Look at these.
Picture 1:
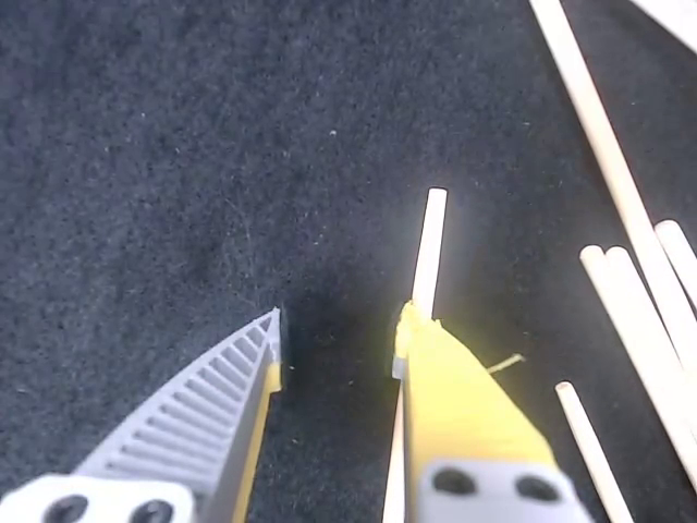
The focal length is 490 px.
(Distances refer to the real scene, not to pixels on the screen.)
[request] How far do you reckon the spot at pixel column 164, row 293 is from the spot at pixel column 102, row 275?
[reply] ~15 mm
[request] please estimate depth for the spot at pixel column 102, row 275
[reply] ~116 mm
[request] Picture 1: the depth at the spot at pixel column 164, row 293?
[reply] ~117 mm
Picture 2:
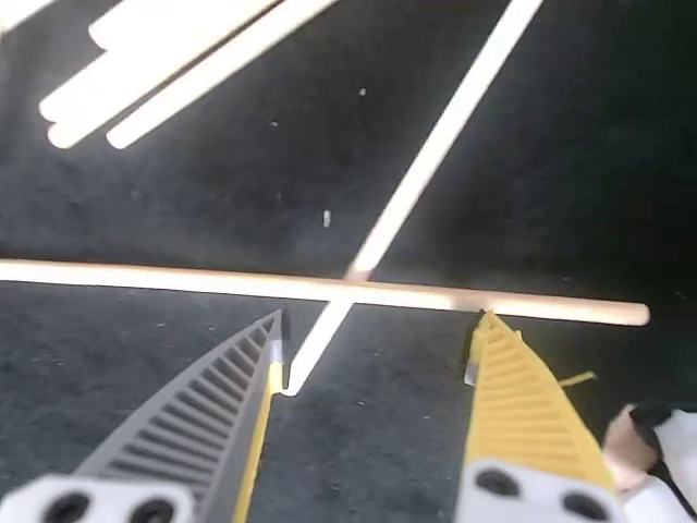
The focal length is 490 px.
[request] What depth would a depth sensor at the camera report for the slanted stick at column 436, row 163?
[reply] ~128 mm
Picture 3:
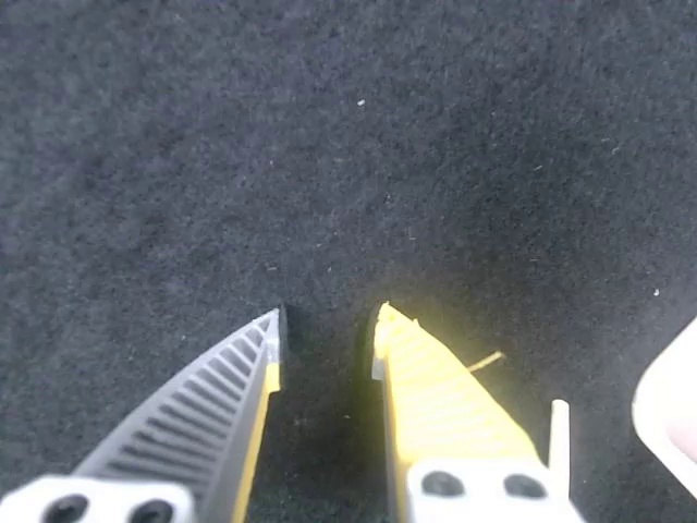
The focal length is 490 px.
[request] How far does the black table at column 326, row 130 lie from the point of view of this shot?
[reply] ~128 mm
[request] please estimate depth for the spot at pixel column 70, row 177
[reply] ~123 mm
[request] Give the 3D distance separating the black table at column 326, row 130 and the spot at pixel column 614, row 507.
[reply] ~147 mm
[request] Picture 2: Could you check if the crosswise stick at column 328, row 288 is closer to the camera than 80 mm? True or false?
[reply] false
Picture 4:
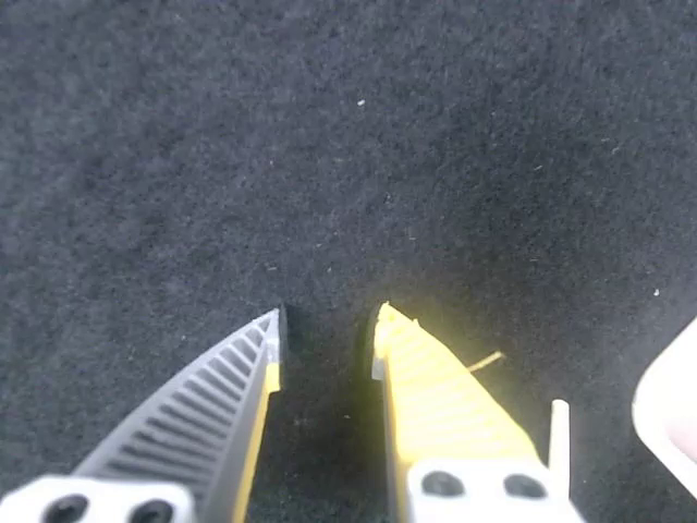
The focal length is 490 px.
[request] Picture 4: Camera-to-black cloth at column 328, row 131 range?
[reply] ~130 mm
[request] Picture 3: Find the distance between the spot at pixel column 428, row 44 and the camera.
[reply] ~128 mm
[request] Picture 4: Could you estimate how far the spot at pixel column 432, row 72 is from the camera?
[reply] ~131 mm
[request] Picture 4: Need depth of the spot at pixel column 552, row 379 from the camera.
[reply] ~146 mm
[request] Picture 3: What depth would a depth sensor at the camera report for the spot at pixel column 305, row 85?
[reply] ~126 mm
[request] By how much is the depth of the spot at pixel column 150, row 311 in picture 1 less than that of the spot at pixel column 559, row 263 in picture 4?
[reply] 24 mm
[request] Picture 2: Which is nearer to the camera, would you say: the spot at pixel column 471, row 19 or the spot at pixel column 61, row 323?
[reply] the spot at pixel column 471, row 19
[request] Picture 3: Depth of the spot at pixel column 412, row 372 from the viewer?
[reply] ~99 mm
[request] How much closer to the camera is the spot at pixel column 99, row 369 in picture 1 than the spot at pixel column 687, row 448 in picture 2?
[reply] 22 mm
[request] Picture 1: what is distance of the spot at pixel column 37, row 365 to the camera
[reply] ~116 mm
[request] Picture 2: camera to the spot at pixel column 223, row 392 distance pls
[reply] ~97 mm
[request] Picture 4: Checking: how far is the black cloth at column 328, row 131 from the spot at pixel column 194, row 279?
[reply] ~53 mm
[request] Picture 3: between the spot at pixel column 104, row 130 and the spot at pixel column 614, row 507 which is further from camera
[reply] the spot at pixel column 614, row 507
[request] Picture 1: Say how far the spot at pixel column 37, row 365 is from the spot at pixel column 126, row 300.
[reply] ~25 mm
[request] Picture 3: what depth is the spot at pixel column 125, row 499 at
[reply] ~63 mm
